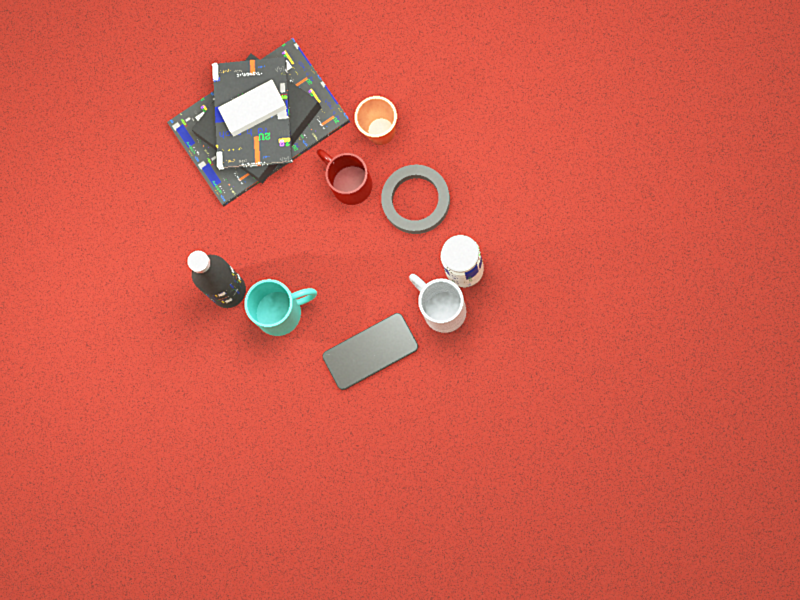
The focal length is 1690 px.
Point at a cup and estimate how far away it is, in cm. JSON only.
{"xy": [376, 119], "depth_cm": 277.0}
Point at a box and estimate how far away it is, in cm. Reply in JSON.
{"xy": [252, 108], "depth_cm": 270.2}
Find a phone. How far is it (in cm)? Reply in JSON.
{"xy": [370, 351], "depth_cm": 269.7}
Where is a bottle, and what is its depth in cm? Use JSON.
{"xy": [217, 279], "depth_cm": 258.3}
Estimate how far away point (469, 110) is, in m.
2.762
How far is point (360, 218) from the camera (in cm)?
274.6
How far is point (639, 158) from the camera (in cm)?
272.1
